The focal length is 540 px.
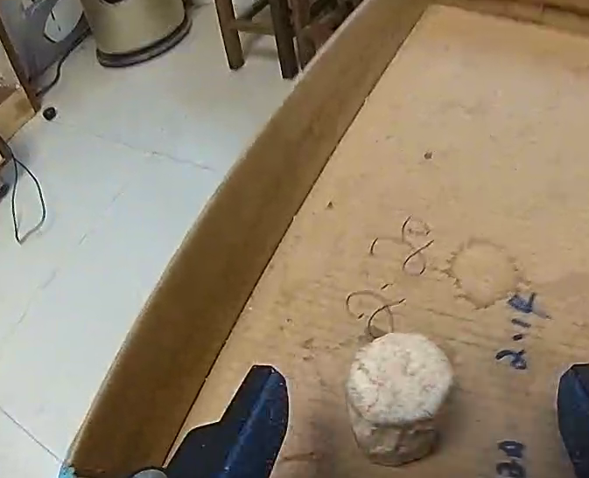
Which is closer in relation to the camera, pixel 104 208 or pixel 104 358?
pixel 104 358

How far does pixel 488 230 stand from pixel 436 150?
4.5cm

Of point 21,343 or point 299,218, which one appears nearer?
point 299,218

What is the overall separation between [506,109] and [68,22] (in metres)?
2.114

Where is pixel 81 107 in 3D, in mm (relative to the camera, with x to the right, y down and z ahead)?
(-745, -435, 1711)

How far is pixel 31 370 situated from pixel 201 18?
4.644ft

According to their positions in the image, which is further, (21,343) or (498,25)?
(21,343)

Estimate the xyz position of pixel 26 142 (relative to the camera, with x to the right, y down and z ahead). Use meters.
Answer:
(-0.919, -0.310, 1.643)

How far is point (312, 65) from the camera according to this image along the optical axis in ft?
0.649

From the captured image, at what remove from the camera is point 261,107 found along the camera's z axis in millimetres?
1521

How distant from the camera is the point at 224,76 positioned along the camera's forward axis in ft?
5.425

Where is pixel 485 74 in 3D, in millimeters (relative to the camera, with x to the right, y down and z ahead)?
(89, -80, 238)

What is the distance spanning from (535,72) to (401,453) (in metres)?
0.197

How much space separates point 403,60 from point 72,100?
1768 mm

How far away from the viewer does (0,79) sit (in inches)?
66.31

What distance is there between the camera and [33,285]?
4.098 feet

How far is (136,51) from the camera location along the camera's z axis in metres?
1.804

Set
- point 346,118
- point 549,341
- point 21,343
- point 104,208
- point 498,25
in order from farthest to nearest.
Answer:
point 104,208 → point 21,343 → point 498,25 → point 346,118 → point 549,341

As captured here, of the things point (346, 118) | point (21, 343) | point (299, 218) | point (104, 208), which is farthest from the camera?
point (104, 208)

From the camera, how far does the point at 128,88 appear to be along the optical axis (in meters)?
1.724

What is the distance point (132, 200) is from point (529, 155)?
128.2 centimetres

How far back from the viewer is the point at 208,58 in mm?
1741

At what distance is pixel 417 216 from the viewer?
0.189 m
